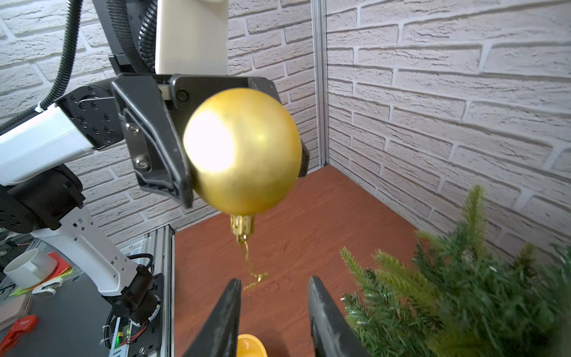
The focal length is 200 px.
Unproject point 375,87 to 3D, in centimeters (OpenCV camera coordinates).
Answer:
(30.1, -24.6, 60.2)

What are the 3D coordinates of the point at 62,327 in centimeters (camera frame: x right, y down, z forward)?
(-59.4, 39.5, 55.5)

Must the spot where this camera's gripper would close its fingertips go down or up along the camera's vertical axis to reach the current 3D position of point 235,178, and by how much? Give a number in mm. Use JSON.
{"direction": "up", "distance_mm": 50}

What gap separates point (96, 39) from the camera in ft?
1.707

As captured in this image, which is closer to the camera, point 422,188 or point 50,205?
point 50,205

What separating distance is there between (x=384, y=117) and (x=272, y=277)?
549 millimetres

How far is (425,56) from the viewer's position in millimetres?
451

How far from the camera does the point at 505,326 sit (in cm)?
12.1

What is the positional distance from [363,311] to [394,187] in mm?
499

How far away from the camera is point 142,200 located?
2.355 ft

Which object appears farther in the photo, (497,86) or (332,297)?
(497,86)

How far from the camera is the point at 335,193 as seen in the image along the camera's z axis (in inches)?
29.30

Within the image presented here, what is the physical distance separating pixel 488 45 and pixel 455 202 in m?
0.312

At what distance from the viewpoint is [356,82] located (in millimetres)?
666

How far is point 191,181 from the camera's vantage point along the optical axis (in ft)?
0.268

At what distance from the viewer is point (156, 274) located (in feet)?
2.057

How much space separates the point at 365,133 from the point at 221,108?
0.714 metres

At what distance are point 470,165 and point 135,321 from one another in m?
0.853

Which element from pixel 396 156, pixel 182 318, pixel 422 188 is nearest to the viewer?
pixel 182 318

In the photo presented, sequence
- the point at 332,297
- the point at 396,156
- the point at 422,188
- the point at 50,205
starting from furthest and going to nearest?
the point at 396,156 → the point at 422,188 → the point at 50,205 → the point at 332,297

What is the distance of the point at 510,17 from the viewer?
321mm

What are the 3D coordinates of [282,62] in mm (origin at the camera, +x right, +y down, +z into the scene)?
(25, -383, 732)

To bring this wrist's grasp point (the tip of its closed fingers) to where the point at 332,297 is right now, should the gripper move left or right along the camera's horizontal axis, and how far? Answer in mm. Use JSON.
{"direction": "right", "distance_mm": 23}

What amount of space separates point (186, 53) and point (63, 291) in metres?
0.914

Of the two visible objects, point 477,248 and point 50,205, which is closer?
point 477,248

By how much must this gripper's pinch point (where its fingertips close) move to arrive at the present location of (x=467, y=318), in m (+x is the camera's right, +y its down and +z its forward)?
(0.125, 0.037, 0.036)

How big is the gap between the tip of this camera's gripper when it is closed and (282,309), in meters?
0.463
